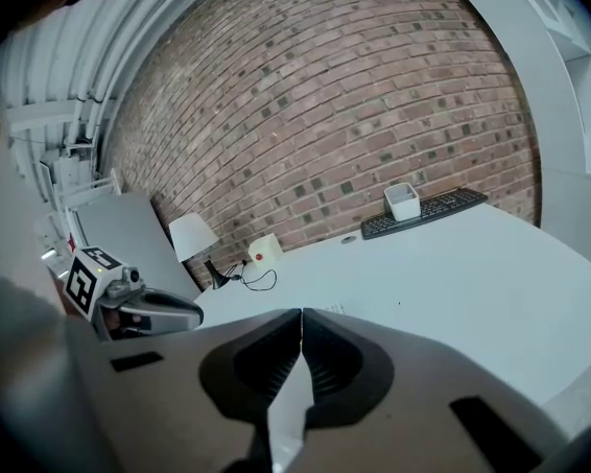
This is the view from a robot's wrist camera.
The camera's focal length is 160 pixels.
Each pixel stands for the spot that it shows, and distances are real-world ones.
Any idea how far pixel (402, 299) is from pixel (345, 266)?
=> It comes to 19.2 cm.
How far from pixel (173, 238) is pixel (317, 182)?
=> Roughly 66.6 cm.
In this image, which is closer: pixel (199, 169) or pixel (345, 266)?
=> Looks like pixel (345, 266).
